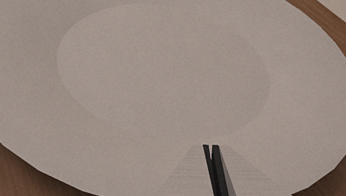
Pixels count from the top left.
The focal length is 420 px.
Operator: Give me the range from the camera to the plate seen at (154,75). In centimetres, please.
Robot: approximately 23.0 centimetres
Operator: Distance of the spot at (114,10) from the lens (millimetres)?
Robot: approximately 271 millimetres
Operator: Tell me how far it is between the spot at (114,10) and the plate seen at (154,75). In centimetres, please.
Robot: approximately 6.6 centimetres
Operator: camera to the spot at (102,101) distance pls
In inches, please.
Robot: approximately 8.2 inches
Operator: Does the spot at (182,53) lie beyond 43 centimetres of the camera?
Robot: no
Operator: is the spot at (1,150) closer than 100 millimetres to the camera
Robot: no
